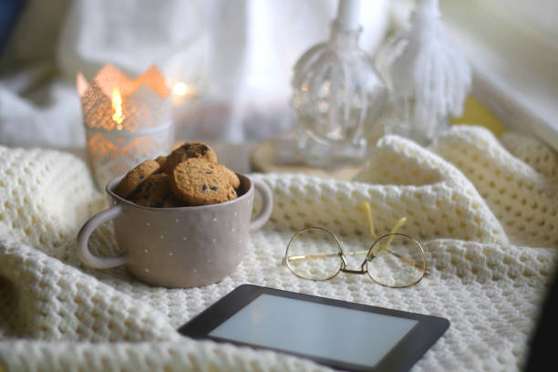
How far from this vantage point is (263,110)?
1419 mm

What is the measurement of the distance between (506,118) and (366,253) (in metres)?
0.37

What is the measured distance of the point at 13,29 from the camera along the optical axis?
144 centimetres

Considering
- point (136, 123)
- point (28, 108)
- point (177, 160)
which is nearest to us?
point (177, 160)

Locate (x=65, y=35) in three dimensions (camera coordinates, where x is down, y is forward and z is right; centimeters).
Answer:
(-32, 132, -46)

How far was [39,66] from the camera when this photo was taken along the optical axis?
1.48m

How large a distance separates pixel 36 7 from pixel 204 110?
47cm

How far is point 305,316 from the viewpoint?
52 centimetres

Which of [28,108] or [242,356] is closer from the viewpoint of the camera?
[242,356]

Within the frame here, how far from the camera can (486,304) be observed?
548 millimetres

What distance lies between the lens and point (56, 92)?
4.41ft

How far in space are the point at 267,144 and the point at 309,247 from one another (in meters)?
0.36

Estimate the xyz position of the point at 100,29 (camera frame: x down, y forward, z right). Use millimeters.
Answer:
(-336, 1326, -382)

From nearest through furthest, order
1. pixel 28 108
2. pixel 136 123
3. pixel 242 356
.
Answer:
pixel 242 356 → pixel 136 123 → pixel 28 108

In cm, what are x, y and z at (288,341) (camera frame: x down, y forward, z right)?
(12, 49, 1)

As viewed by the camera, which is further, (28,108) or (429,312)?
(28,108)

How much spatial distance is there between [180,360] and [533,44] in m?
0.83

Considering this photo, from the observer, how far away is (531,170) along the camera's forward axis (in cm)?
74

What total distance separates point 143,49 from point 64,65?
0.57 feet

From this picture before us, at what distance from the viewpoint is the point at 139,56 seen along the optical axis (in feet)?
4.35

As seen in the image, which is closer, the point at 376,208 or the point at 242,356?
the point at 242,356

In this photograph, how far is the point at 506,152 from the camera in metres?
0.75

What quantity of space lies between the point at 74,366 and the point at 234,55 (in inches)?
39.0
